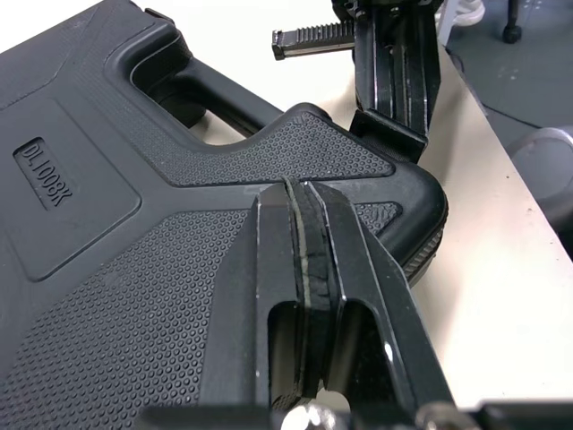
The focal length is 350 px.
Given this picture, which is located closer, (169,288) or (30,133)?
(169,288)

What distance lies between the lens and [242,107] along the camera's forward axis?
171 millimetres

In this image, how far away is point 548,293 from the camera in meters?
0.14

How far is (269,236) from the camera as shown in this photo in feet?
0.22

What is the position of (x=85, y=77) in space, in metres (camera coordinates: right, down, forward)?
(-0.095, -0.065, 0.165)

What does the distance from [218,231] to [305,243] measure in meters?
0.05

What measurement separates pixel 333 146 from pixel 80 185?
0.09 m

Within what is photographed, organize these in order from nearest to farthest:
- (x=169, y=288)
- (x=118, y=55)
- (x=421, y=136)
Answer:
(x=169, y=288) < (x=421, y=136) < (x=118, y=55)

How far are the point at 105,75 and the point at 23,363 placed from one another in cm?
12.7

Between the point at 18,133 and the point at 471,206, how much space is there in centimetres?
20.5

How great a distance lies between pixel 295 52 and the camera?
0.18m

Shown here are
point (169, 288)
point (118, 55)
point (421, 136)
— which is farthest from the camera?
point (118, 55)

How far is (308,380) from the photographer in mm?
66

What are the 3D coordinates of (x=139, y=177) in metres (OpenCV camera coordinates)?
(-0.053, -0.013, 0.125)

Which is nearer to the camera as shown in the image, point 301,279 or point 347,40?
point 301,279

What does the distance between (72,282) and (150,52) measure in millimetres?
125

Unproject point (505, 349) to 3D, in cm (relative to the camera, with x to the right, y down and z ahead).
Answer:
(7.8, 4.9, 12.5)

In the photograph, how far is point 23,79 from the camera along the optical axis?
0.17 m

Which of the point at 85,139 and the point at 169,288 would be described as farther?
the point at 85,139

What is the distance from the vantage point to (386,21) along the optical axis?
5.50 inches

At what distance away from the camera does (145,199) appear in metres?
0.12

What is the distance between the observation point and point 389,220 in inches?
4.00

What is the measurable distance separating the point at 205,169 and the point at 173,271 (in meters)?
0.04
